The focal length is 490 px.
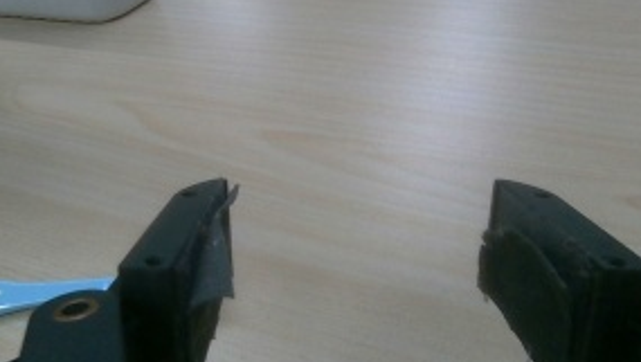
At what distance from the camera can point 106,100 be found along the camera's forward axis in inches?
9.99

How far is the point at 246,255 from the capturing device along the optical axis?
0.553ft

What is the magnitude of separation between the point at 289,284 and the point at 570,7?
265 millimetres

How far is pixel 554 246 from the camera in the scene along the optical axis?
77 millimetres

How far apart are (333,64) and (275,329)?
165 millimetres

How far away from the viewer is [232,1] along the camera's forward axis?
34.9cm

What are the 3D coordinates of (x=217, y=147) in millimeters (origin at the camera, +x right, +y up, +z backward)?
(-46, 15, -217)

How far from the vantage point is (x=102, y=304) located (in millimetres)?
66

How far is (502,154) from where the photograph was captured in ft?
0.660

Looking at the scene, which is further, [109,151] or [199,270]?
[109,151]

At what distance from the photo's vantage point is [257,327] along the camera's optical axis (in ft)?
0.482

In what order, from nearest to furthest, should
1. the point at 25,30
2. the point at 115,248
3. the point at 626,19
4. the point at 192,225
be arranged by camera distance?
the point at 192,225, the point at 115,248, the point at 626,19, the point at 25,30

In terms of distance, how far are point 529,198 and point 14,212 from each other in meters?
0.190

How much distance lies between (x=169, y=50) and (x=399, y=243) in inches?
7.85

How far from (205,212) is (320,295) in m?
0.079

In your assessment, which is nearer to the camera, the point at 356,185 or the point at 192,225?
the point at 192,225

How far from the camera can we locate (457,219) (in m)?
0.175

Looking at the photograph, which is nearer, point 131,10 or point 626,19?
point 626,19

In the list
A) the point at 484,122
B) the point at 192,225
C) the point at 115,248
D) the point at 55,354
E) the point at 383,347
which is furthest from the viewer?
the point at 484,122

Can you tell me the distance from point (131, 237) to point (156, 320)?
0.119 m

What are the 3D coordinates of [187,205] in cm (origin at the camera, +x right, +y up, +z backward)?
(-2.3, -0.4, -8.6)

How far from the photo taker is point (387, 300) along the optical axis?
151 mm

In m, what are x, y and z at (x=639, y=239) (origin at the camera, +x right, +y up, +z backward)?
(0.106, -0.019, -0.162)
